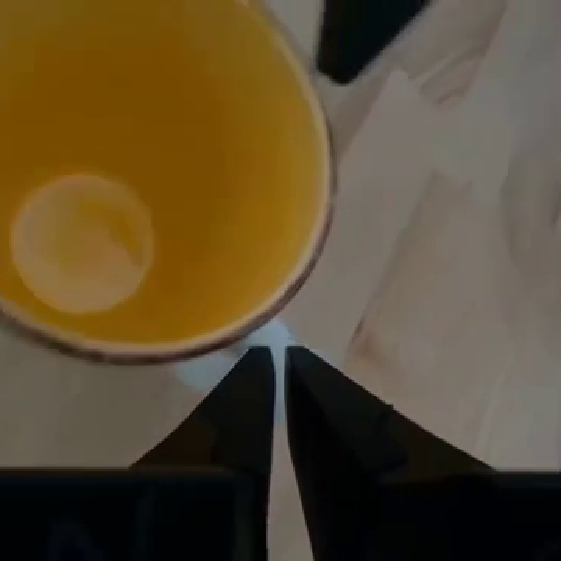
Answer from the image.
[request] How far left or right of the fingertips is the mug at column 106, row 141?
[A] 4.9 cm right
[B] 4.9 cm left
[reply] B
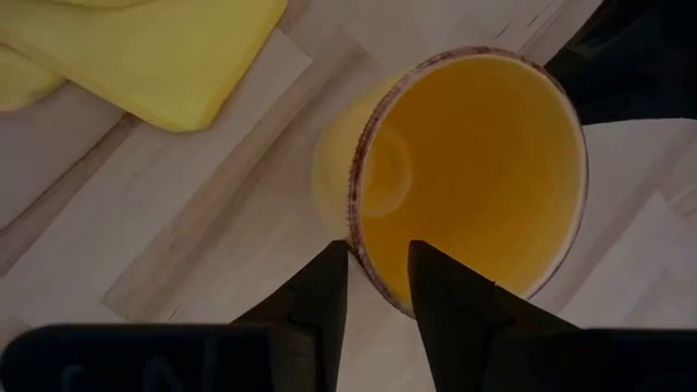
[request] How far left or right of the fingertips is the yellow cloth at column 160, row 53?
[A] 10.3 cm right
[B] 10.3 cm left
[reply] B
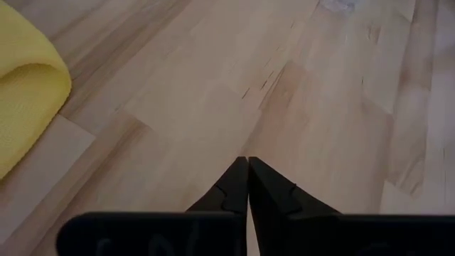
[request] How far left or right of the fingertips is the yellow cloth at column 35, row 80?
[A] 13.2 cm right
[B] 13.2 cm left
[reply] B
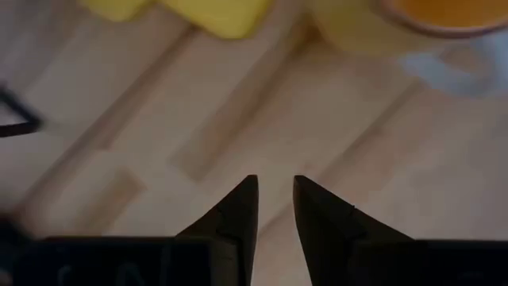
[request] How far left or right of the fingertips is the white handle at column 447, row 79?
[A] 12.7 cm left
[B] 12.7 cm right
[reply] B
